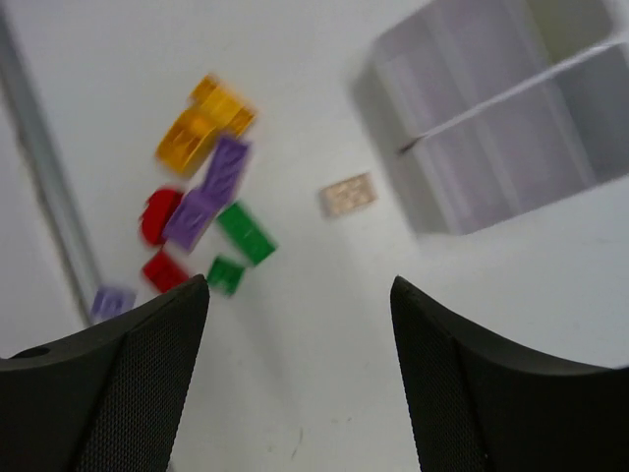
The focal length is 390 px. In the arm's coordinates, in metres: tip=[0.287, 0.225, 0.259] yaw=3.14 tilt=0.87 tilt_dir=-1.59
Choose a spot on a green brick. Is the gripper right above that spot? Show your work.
Green brick: at (234, 220)
Where the gripper would land: (303, 252)
Error right in the picture ≈ -0.071 m
Error up in the picture ≈ 0.032 m
Picture right, in the arm's axes = (cos(yaw), sin(yaw)) = (cos(3.14), sin(3.14)) = (-1.000, 0.002)
Picture up, in the arm's axes = (-sin(yaw), cos(yaw)) = (-0.002, -1.000)
Move = error right × picture right + error up × picture up = -0.071 × (-1.000, 0.002) + 0.032 × (-0.002, -1.000) = (0.071, -0.032) m
Target = tip + move = (0.287, 0.225) + (0.071, -0.032) = (0.358, 0.193) m
Distance to move = √(0.071² + (-0.032)²) = 0.078 m
Lined up (within 0.02 m)? 0.078 ≥ 0.02, so no
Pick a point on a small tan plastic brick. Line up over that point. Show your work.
Small tan plastic brick: at (350, 194)
Where the gripper would land: (303, 252)
Error right in the picture ≈ 0.047 m
Error up in the picture ≈ 0.059 m
Picture right, in the arm's axes = (cos(yaw), sin(yaw)) = (cos(3.14), sin(3.14)) = (-1.000, 0.002)
Picture up, in the arm's axes = (-sin(yaw), cos(yaw)) = (-0.002, -1.000)
Move = error right × picture right + error up × picture up = 0.047 × (-1.000, 0.002) + 0.059 × (-0.002, -1.000) = (-0.047, -0.059) m
Target = tip + move = (0.287, 0.225) + (-0.047, -0.059) = (0.240, 0.166) m
Distance to move = √((-0.047)² + (-0.059)²) = 0.075 m
Lined up to begin with (within 0.02 m)? 0.075 ≥ 0.02, so no
